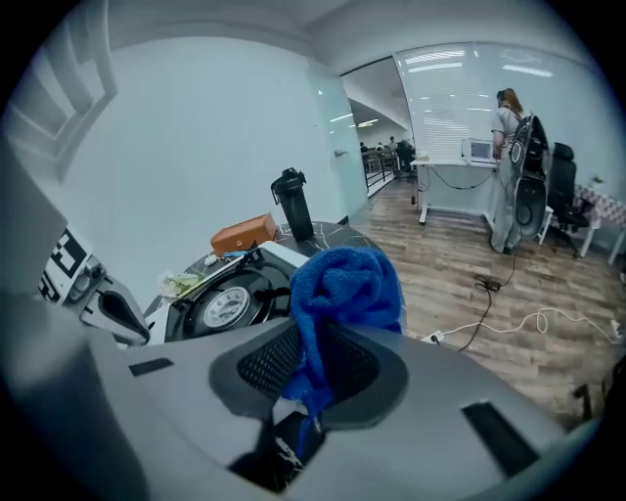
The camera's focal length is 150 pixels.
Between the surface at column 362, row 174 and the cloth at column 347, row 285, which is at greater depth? surface at column 362, row 174
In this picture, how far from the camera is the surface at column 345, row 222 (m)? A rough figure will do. 2.21
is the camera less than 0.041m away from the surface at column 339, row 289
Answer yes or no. No
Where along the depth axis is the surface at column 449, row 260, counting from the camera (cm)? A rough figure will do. 106
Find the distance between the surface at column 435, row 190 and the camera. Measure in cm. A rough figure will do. 155
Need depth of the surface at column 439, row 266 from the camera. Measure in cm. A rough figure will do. 105
